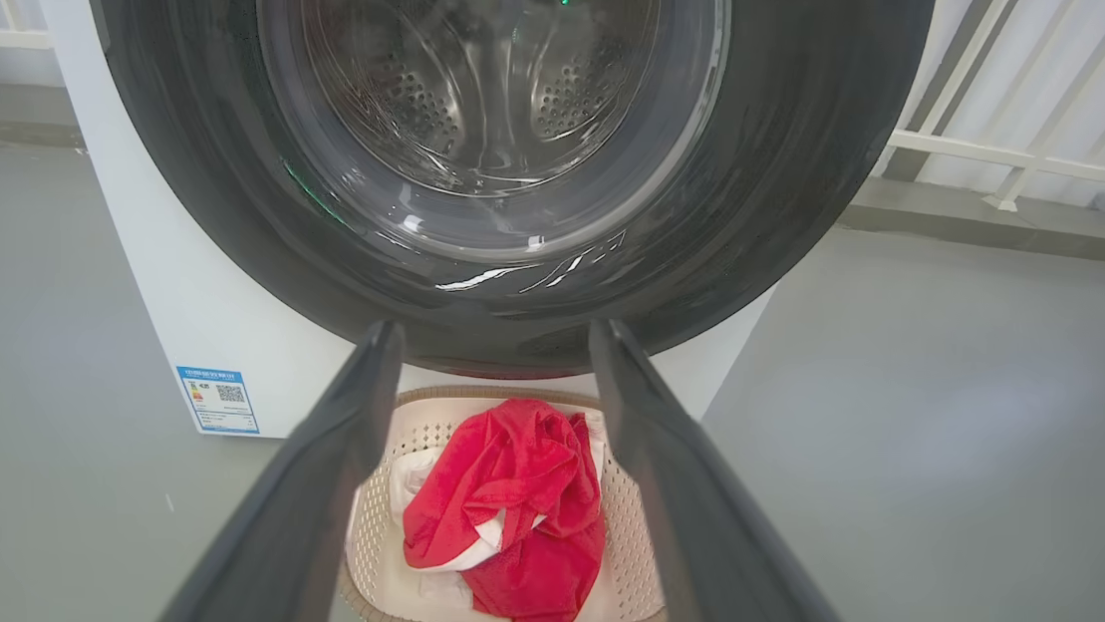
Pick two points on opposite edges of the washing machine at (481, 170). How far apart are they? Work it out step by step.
True size ≈ 58.2 cm
Endpoints: (96, 170), (869, 170)
Size in the image = 869 - 96 = 773 px
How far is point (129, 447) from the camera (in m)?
0.61
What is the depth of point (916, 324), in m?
1.05
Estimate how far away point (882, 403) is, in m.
0.84
